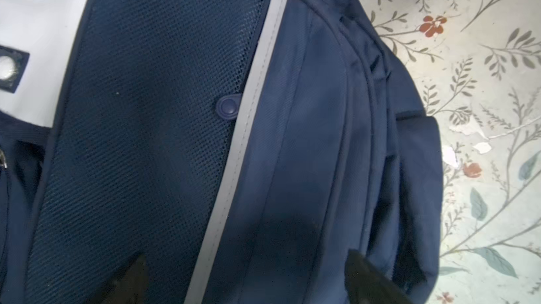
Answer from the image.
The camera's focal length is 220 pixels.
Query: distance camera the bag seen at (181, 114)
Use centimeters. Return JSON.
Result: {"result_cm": 12.0}
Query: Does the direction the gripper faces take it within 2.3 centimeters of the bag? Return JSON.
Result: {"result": false}
